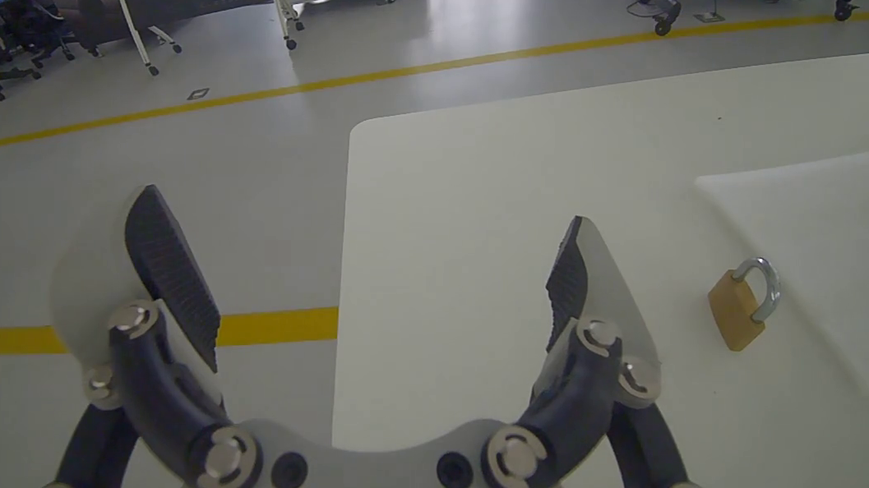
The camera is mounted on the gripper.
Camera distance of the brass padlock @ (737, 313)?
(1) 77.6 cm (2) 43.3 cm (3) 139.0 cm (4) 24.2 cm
4
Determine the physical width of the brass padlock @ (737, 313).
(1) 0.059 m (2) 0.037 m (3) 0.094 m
2
